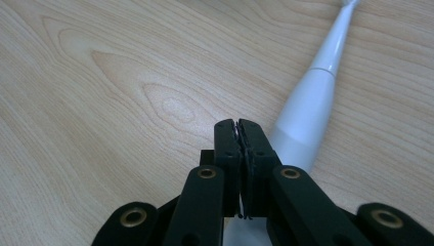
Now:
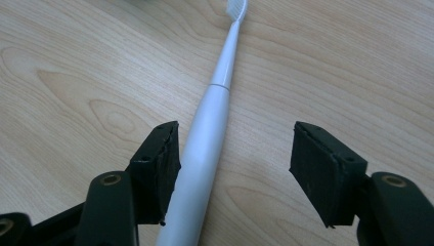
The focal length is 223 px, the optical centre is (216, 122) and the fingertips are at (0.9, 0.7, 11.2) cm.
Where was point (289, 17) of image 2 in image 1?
[386, 2]
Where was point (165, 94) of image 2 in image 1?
[233, 81]
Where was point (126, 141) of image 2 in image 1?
[182, 132]
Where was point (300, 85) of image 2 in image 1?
[411, 78]
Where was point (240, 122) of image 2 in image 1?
[334, 121]
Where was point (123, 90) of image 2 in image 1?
[183, 75]
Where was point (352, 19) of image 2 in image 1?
out of view
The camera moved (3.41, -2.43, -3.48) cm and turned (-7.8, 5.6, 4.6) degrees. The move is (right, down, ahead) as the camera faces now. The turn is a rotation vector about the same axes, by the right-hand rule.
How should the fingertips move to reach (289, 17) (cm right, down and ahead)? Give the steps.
Match in image 1: (386, 2)
Lens distortion: small
Corrected for the turn = (386, 2) rotated by (7.8, -5.6, -4.6) degrees = (356, -44)
Parallax in x = 356 − 289 = 67 px
Pixels from centre = 356 − 216 = 140 px
Depth = (focal length × move right − pixels from centre × move ahead) / parallax = (223 × 3.41 − 140 × (-3.48)) / 67 = (760.43 − (-487.2)) / 67 = 1247.63 / 67 = 18.6 cm
Right of the camera = (x − centre x) × depth / focal length = (289 − 216) × 18.6 / 223 = 6.1 cm
Down from the camera = (y − centre y) × depth / focal length = (17 − 122) × 18.6 / 223 = -8.8 cm
From the fingertips = (right, down, depth) − fingertips = (6.1, -8.8, 18.6) − (0.9, 0.7, 11.2) = (5.2, -9.5, 7.4) cm
Between the fingers? no
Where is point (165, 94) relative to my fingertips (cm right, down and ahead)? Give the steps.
Match in image 1: (233, 81)
Lens distortion: small
Corrected for the turn = (233, 81) rotated by (7.8, -5.6, -4.6) degrees = (207, 48)
Parallax in y = 48 − 94 = -46 px
Pixels from centre = 48 − 122 = -74 px
Depth = (focal length × move down − pixels from centre × move ahead) / parallax = (223 × (-2.43) − (-74) × (-3.48)) / (-46) = (-541.89 − 257.52) / (-46) = -799.41 / (-46) = 17.4 cm
Right of the camera = (x − centre x) × depth / focal length = (165 − 216) × 17.4 / 223 = -4.0 cm
Down from the camera = (y − centre y) × depth / focal length = (94 − 122) × 17.4 / 223 = -2.2 cm
From the fingertips = (right, down, depth) − fingertips = (-4.0, -2.2, 17.4) − (0.9, 0.7, 11.2) = (-4.9, -2.9, 6.2) cm
Between the fingers? no
